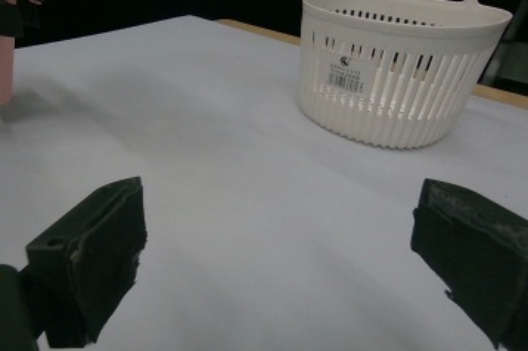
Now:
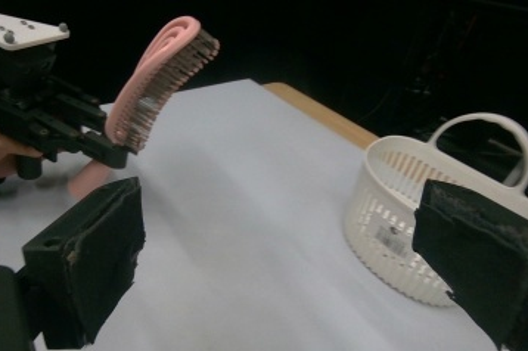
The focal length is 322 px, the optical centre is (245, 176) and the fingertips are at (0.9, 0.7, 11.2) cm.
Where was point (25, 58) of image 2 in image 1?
out of view
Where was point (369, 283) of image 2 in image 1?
[332, 143]
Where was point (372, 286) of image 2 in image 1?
[335, 145]
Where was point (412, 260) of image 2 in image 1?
[370, 91]
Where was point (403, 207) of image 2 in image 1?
[351, 23]
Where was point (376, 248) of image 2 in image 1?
[332, 98]
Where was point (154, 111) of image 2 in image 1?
out of view
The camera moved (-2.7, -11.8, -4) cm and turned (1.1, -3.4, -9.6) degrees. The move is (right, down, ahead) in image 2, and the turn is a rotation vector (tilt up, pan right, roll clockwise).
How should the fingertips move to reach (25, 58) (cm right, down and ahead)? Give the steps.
Match in image 1: out of view, so can't triangulate
Depth ≈ 26.2 cm
Right of the camera ≈ -18.1 cm
Down from the camera ≈ -9.7 cm
From the fingertips = (right, down, depth) − fingertips = (-18.1, -9.7, 26.2) − (0.9, 0.7, 11.2) = (-19.0, -10.4, 15.0) cm
If I closed now, would that point be between the fingertips? no
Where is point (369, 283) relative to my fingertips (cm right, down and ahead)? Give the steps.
Match in image 1: (332, 143)
Lens distortion: small
With the camera's turn undone = (332, 143) rotated by (-1.1, 3.4, 9.6) degrees = (357, 165)
Shift in y = 165 − 283 = -118 px
Pixels from centre = 165 − 176 = -11 px
Depth = (focal length × move down − pixels from centre × move ahead) / shift = (322 × (-11.8) − (-11) × (-4)) / (-118) = (-3799.6 − 44) / (-118) = -3843.6 / (-118) = 32.6 cm
Right of the camera = (x − centre x) × depth / focal length = (369 − 245) × 32.6 / 322 = 12.6 cm
Down from the camera = (y − centre y) × depth / focal length = (283 − 176) × 32.6 / 322 = 10.8 cm
From the fingertips = (right, down, depth) − fingertips = (12.6, 10.8, 32.6) − (0.9, 0.7, 11.2) = (11.7, 10.1, 21.4) cm
If I closed now, would that point be between the fingertips? no
